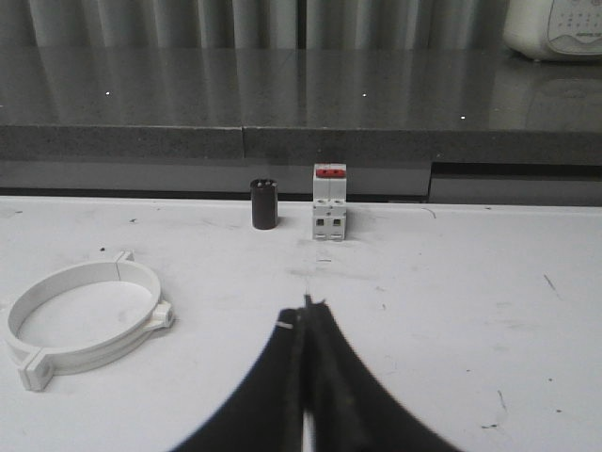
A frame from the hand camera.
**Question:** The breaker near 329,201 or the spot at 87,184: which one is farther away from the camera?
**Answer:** spot at 87,184

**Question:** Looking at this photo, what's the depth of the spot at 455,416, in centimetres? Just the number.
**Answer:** 30.5

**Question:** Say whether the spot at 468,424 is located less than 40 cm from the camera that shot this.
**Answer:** yes

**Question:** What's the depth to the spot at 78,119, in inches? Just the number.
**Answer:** 22.8

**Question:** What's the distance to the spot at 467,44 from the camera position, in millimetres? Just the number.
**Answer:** 1087

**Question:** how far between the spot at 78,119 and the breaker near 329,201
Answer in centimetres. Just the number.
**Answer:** 33.6

